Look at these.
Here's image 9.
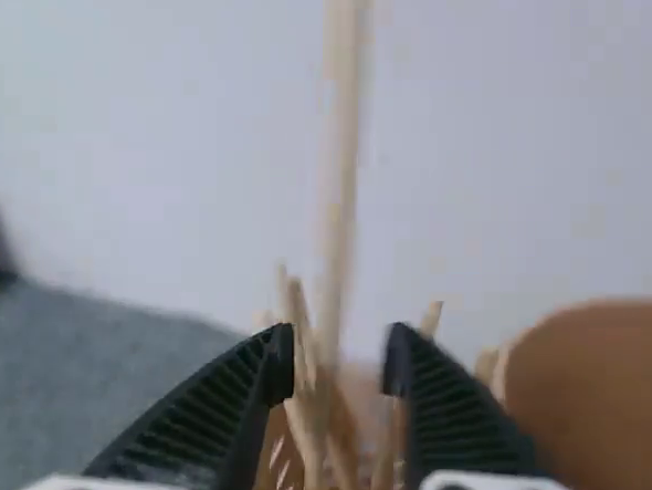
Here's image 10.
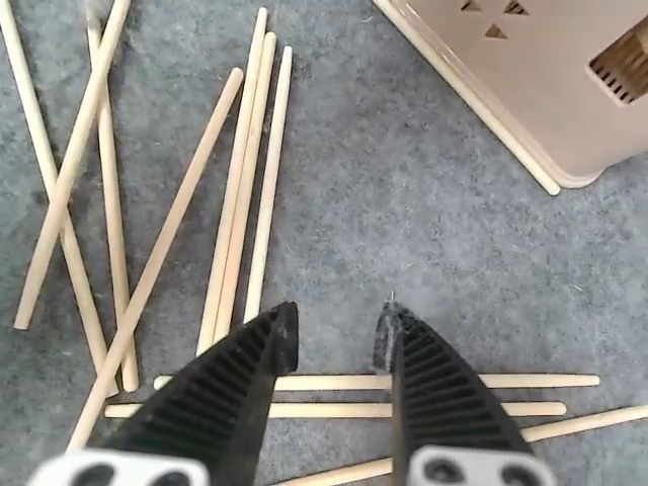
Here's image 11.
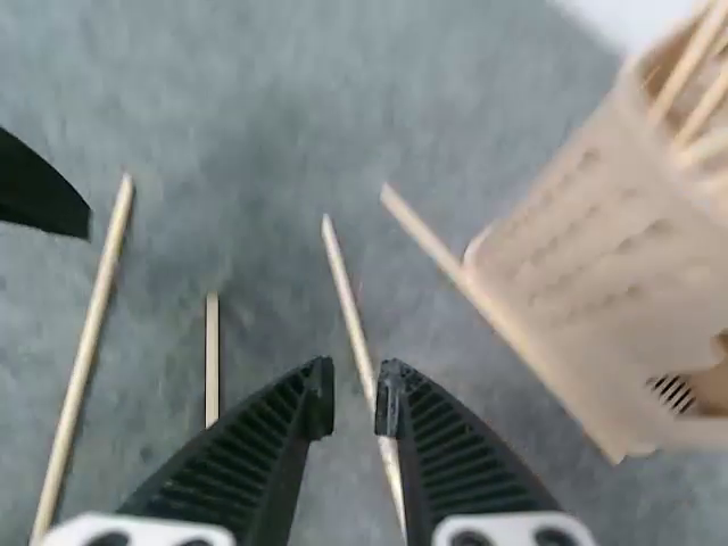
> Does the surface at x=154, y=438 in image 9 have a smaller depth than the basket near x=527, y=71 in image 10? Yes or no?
Yes.
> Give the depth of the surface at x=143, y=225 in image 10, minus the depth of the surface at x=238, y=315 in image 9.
-21 cm.
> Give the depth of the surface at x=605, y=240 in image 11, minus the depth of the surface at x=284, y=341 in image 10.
6 cm.
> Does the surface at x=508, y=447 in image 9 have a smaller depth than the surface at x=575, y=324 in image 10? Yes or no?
Yes.
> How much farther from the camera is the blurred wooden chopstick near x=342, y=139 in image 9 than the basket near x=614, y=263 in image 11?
10 cm.
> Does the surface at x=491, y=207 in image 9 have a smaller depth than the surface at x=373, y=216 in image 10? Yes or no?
No.
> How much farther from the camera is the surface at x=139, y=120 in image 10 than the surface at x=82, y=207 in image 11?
4 cm.
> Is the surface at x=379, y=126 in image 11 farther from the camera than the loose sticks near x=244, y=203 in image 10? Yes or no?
Yes.
